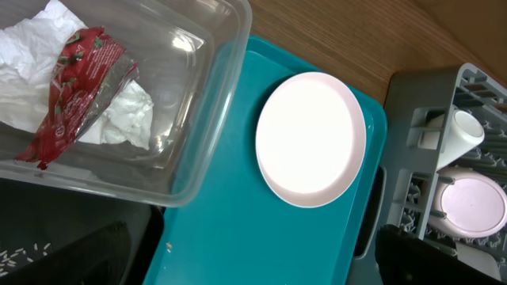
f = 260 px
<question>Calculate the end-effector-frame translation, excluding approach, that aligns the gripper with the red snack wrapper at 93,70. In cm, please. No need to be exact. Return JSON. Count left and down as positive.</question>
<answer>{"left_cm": 13, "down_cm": -3}</answer>
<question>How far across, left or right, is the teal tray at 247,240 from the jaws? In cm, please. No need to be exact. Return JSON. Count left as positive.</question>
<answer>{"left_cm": 1}</answer>
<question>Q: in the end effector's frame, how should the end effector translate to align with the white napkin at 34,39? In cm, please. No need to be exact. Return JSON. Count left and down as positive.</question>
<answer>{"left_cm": 19, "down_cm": -6}</answer>
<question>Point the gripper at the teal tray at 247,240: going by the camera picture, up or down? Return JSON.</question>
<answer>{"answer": "down"}</answer>
